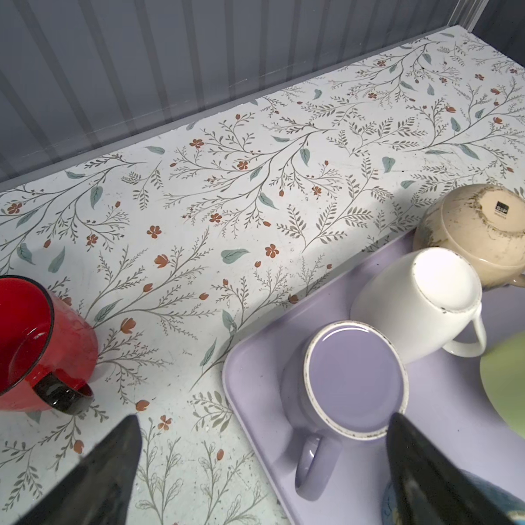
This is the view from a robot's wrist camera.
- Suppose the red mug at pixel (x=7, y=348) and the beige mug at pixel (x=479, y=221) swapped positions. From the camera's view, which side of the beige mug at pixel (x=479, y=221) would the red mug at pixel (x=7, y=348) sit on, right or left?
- Right.
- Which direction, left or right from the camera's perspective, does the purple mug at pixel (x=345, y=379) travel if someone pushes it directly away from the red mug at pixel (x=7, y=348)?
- Right.
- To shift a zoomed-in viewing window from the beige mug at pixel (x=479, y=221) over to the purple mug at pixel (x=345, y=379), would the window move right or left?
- Left.
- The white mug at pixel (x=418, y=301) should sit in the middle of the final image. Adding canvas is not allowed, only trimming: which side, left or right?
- Left.
